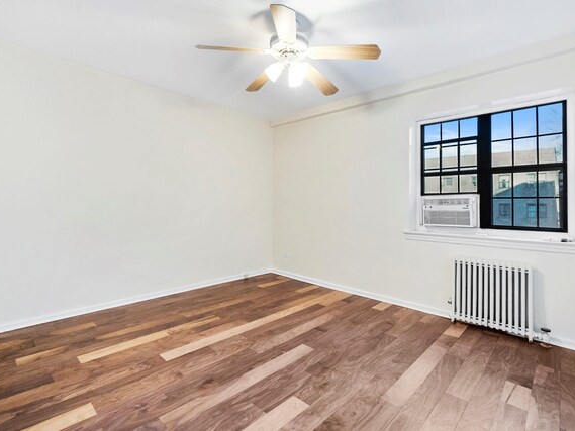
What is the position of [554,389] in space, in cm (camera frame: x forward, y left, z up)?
(185, -171, -111)

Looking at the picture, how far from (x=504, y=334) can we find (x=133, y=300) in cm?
386

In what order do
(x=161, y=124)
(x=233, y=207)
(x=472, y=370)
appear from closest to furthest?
(x=472, y=370) → (x=161, y=124) → (x=233, y=207)

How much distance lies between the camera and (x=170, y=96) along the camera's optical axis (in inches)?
147

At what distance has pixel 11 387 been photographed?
194cm

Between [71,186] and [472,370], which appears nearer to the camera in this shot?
[472,370]

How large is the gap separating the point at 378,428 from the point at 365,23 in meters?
2.70

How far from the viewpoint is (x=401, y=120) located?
339 cm

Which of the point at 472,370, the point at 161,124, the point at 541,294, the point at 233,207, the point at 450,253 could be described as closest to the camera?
the point at 472,370

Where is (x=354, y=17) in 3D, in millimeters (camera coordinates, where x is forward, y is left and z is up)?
(2190, -499, 1474)

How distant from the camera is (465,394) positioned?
1.82 meters

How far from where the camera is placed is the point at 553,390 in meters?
1.84

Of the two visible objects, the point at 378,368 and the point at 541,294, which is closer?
the point at 378,368

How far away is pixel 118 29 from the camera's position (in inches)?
96.7

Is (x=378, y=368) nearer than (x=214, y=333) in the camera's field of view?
Yes

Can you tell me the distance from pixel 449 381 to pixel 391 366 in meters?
0.37

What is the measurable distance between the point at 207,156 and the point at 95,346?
2.59m

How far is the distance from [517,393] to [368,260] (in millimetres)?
2029

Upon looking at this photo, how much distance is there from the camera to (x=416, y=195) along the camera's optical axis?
11.2ft

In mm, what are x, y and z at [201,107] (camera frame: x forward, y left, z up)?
(4056, 1161, 1470)

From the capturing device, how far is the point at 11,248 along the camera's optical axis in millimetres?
2778

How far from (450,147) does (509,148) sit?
1.81ft

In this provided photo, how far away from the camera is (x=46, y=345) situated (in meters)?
2.48
